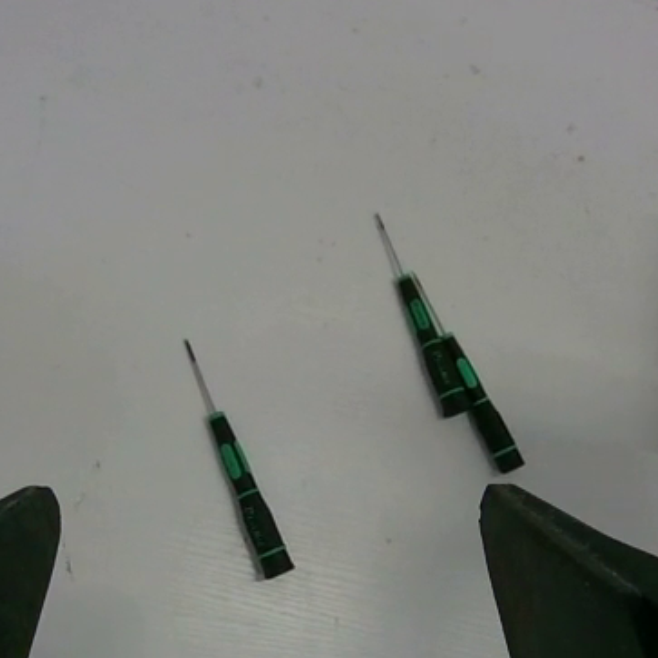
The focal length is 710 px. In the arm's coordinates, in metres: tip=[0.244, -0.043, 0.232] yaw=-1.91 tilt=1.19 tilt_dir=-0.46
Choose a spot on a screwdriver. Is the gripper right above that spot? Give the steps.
Screwdriver: at (260, 528)
Spot straight below the gripper: (160, 579)
Gap right in the image: about 0.051 m
Gap up in the image: about 0.027 m
Image right, in the arm's axes = (cos(yaw), sin(yaw)) = (cos(-1.91), sin(-1.91)) = (-0.333, -0.943)
Image up, in the arm's axes = (-sin(yaw), cos(yaw)) = (0.943, -0.333)
Move = gap right * image right + gap up * image up = 0.051 * (-0.333, -0.943) + 0.027 * (0.943, -0.333) = (0.008, -0.057) m
Target = tip + move = (0.244, -0.043) + (0.008, -0.057) = (0.252, -0.100) m
Distance to move = sqrt(0.008^2 + (-0.057)^2) = 0.058 m
Lined up (within 0.02 m)? 0.058 >= 0.02, so no
